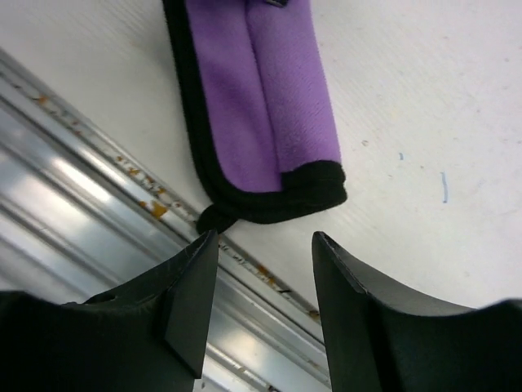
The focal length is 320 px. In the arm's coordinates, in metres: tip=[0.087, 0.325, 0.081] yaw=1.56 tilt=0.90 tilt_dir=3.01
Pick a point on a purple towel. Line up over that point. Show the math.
Purple towel: pixel (265, 98)
Going straight down, the gripper lands at: (249, 229)
Gap right in the image: about 0.006 m
Gap up in the image: about 0.080 m
Image right, in the arm's axes = (cos(yaw), sin(yaw)) = (cos(1.56), sin(1.56)) = (0.011, 1.000)
Image up, in the arm's axes = (-sin(yaw), cos(yaw)) = (-1.000, 0.011)
Move = gap right * image right + gap up * image up = 0.006 * (0.011, 1.000) + 0.080 * (-1.000, 0.011) = (-0.080, 0.007) m
New position = tip + move = (0.087, 0.325) + (-0.080, 0.007) = (0.007, 0.332) m
Length of the move = sqrt((-0.080)^2 + 0.007^2) = 0.080 m
Lined up before moving (within 0.02 m)? 0.080 >= 0.02, so no
